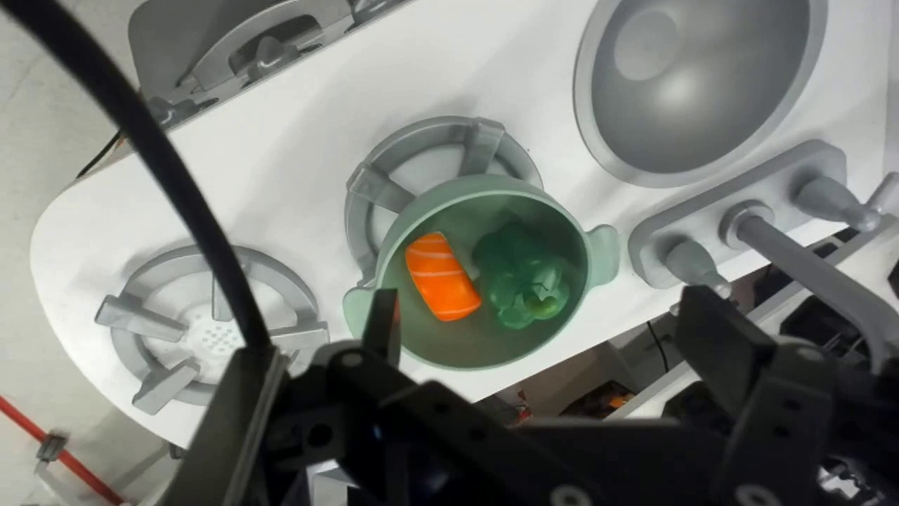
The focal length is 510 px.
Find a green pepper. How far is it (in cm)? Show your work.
Pixel: (516, 264)
Opposite edges: (483, 299), (554, 254)
Apparent span = √((554 − 483)² + (299 − 254)²) = 84 px
True span ≈ 4.6 cm
Depth = focal length × true span ÷ apparent span = 510 × 4.6 ÷ 84 = 27.9 cm
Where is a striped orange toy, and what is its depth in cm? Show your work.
Pixel: (442, 277)
Opposite edges: (416, 239), (464, 317)
Apparent span = √((464 − 416)² + (317 − 239)²) = 92 px
True span ≈ 5.3 cm
Depth = focal length × true span ÷ apparent span = 510 × 5.3 ÷ 92 = 29.4 cm
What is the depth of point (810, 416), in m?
0.088
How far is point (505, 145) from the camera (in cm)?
30.7
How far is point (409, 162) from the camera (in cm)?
29.9
